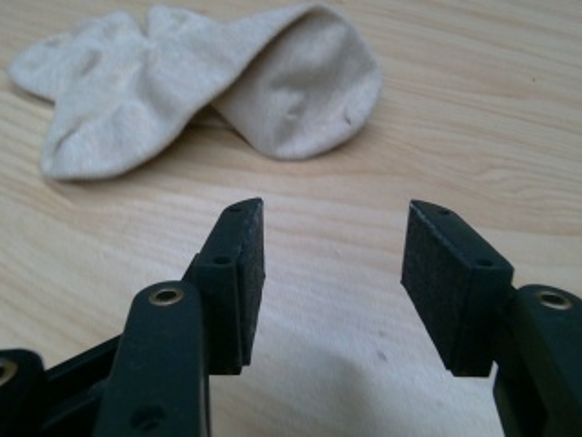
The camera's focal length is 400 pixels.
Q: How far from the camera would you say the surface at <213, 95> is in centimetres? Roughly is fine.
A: 16 centimeters
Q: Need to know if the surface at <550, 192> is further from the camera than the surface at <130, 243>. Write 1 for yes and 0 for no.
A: 1
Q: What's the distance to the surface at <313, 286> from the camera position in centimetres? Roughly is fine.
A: 15 centimeters
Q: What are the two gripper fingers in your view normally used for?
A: Grasping and holding objects
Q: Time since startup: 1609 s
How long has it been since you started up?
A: 1609 s
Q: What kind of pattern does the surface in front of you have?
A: Light wood grain
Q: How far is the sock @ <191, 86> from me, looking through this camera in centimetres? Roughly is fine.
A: 16 centimeters
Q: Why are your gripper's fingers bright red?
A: They aren't red; they're black.
